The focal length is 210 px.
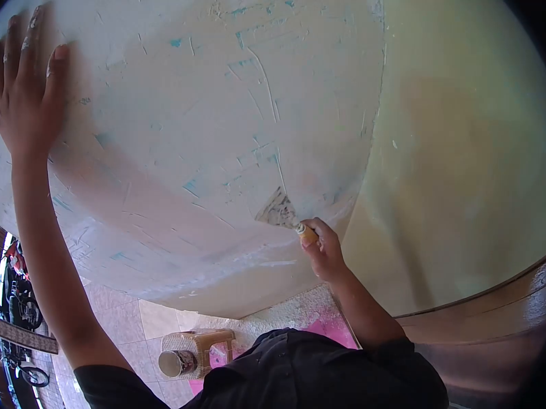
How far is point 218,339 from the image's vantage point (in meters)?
1.070

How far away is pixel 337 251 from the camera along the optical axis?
0.360 metres

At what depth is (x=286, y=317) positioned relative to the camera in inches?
52.25

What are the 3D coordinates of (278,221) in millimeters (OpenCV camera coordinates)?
(8, 25, 309)

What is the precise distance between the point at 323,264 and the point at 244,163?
20.9 centimetres

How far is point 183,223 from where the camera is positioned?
0.325 meters

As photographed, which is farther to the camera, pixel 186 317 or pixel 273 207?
pixel 186 317

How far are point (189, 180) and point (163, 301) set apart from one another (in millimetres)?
500

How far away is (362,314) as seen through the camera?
33.9cm

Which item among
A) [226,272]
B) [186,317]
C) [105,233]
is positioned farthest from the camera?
[186,317]

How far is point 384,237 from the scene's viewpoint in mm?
473

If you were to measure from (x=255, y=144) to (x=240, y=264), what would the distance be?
371 mm

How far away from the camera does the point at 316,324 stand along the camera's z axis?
50.01 inches

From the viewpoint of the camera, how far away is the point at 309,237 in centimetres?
34.7

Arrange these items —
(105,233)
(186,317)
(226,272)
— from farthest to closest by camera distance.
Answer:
1. (186,317)
2. (226,272)
3. (105,233)

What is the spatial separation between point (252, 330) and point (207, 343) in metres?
0.438

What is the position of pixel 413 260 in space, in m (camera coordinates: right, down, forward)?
(0.306, 0.118, 0.364)

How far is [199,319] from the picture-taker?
1360 millimetres

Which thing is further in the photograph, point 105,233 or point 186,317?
point 186,317

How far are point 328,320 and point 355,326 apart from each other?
1118mm

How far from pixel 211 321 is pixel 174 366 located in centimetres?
60.6

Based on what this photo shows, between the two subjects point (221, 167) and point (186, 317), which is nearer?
point (221, 167)

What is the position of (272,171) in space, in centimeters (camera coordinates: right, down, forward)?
(-0.1, -5.2, 32.4)
